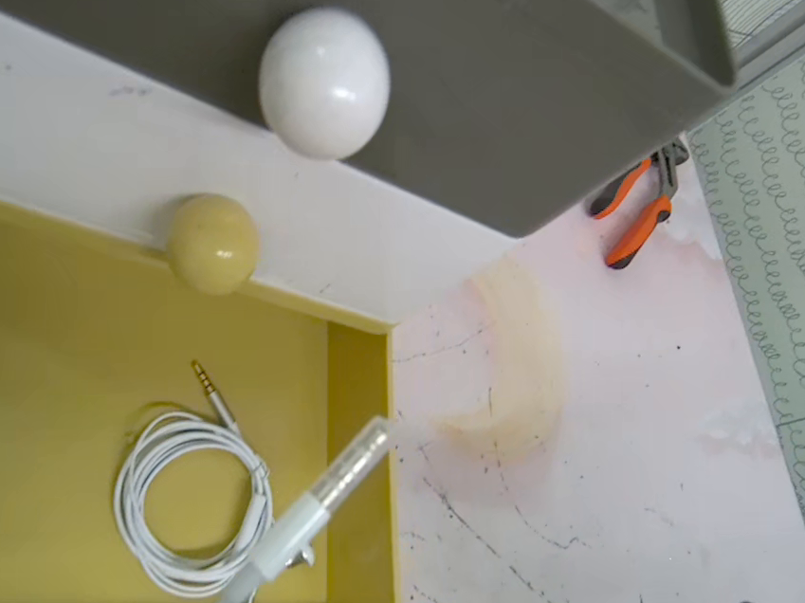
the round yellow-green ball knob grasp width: 2.6 centimeters
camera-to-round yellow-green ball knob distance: 18.8 centimeters
